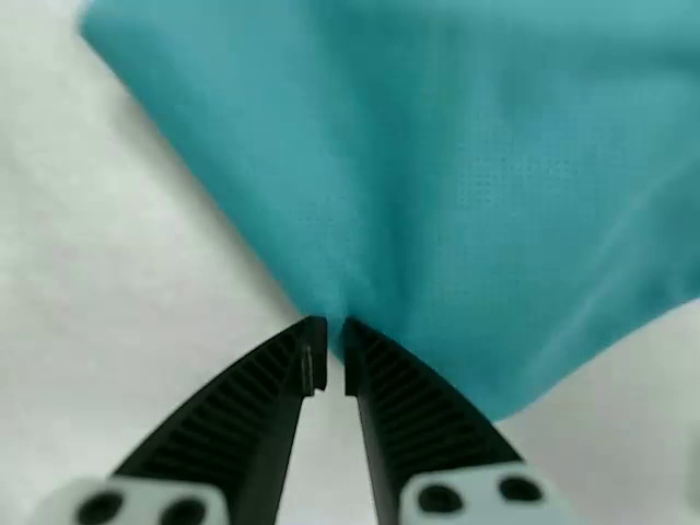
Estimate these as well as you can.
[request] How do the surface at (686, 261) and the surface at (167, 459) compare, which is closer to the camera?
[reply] The surface at (167, 459).
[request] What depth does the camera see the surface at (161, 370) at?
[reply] 5.9 inches.
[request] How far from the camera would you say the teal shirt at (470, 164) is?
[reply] 4.9 inches.
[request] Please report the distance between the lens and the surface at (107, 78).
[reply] 5.2 inches.
